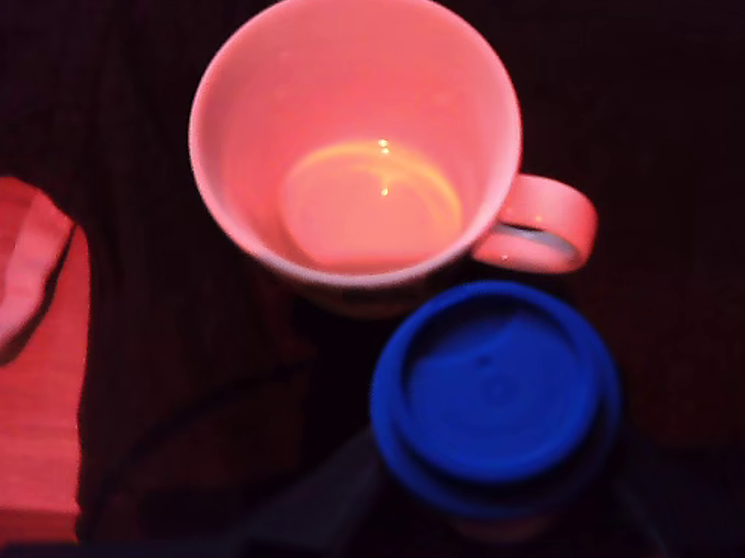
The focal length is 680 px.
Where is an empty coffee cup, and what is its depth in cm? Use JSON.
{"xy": [355, 136], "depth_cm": 23.4}
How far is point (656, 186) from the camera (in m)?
0.267
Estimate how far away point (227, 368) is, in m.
0.229
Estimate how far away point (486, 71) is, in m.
0.187
